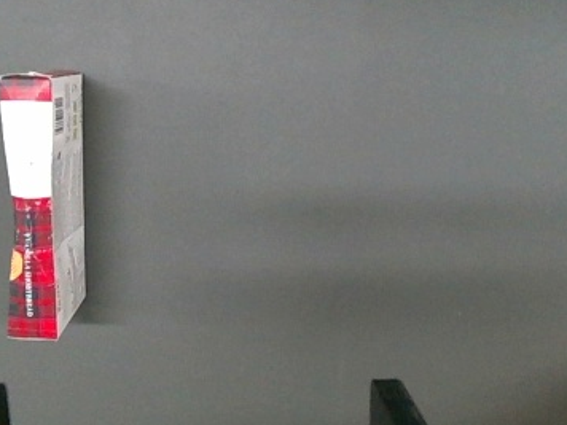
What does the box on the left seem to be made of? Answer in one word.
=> Cardboard
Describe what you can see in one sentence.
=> A red plaid and white box sits at the left side of a plain grey surface, with dark gripper tips showing at the bottom edge.
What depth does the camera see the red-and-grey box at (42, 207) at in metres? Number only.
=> 0.443
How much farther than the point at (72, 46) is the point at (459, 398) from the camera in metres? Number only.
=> 0.116
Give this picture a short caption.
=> Plaid box on a grey surface
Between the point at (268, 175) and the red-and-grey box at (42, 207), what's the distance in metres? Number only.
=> 0.198
